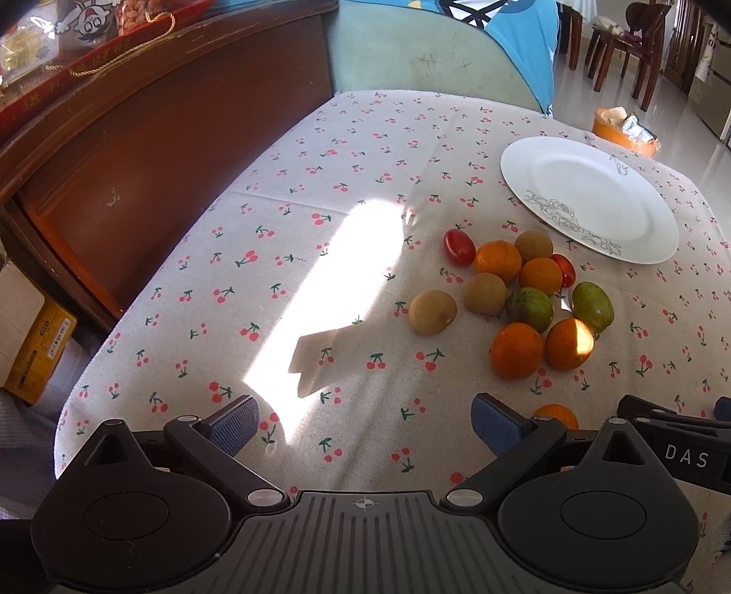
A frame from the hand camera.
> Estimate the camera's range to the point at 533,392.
approximately 18.5 cm
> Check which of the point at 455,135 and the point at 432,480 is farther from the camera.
the point at 455,135
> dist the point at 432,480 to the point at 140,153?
approximately 31.8 cm
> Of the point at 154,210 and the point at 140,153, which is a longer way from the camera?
the point at 154,210
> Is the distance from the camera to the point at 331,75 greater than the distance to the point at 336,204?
yes
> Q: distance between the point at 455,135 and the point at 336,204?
approximately 18.6 cm
